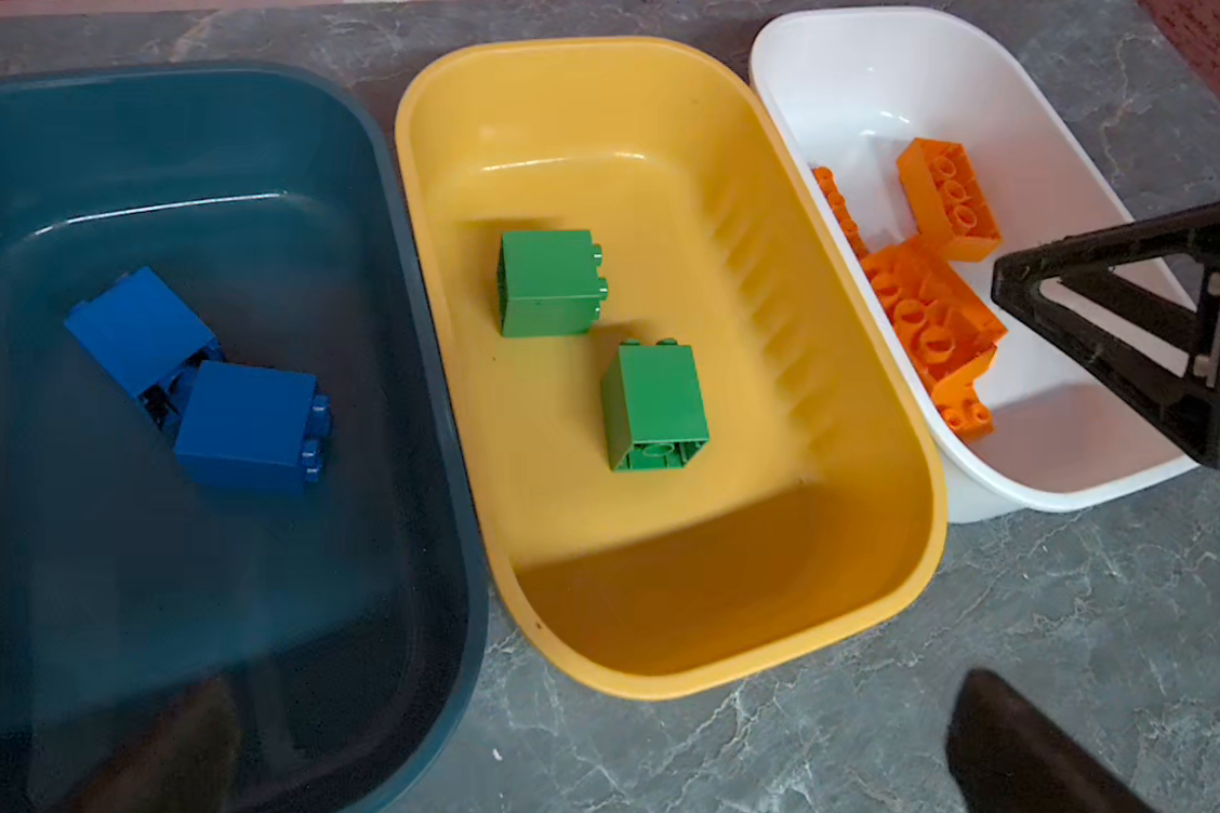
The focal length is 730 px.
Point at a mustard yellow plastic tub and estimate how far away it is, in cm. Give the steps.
Location: (675, 582)
Edge pixels: (557, 41), (766, 667)
Apparent span = √((766 − 557)² + (667 − 41)²) = 660 px
Actual span ≈ 24.4 cm
Depth = focal length × actual span ÷ apparent span = 730 × 24.4 ÷ 660 = 27.0 cm
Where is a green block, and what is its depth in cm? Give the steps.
Location: (552, 289)
Edge pixels: (497, 285), (606, 283)
Apparent span = √((606 − 497)² + (285 − 283)²) = 109 px
Actual span ≈ 4.4 cm
Depth = focal length × actual span ÷ apparent span = 730 × 4.4 ÷ 109 = 29.5 cm
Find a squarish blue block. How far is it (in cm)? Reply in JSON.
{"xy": [256, 424], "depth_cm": 24.6}
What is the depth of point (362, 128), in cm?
27.7
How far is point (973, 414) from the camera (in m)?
0.339
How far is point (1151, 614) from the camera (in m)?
0.324
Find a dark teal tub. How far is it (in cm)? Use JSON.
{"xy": [11, 577], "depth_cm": 23.6}
